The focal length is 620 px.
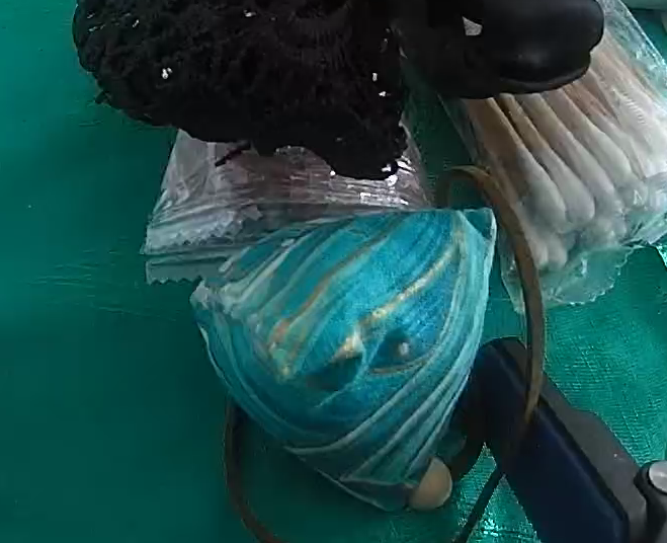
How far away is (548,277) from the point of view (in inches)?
4.88

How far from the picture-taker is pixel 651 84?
0.420 ft

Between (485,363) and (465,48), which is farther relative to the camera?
(485,363)

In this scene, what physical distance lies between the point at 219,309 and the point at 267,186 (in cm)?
3.3

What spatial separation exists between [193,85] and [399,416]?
57 millimetres

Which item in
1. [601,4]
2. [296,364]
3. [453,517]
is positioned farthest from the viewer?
[601,4]

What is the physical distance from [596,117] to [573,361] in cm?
5.1

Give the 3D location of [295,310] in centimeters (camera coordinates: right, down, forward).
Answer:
(-0.5, 0.5, 8.1)

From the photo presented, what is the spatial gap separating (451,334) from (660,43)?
0.160m

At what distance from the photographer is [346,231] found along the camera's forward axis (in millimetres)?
91

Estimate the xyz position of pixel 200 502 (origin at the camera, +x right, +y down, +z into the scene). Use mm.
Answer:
(-21, 41, 101)

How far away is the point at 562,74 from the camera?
0.284 feet

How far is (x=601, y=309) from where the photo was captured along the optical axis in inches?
5.22

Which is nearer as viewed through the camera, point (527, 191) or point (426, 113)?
point (527, 191)

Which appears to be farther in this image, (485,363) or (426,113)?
(426,113)

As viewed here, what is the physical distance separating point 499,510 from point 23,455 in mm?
87

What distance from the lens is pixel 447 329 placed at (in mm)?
89

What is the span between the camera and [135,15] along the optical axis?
92mm

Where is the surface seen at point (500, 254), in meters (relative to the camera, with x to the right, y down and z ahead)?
(0.035, -0.003, 0.127)

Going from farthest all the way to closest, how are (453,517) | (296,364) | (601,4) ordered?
(601,4)
(453,517)
(296,364)

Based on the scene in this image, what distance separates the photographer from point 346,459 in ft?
0.294

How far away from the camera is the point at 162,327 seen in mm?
114
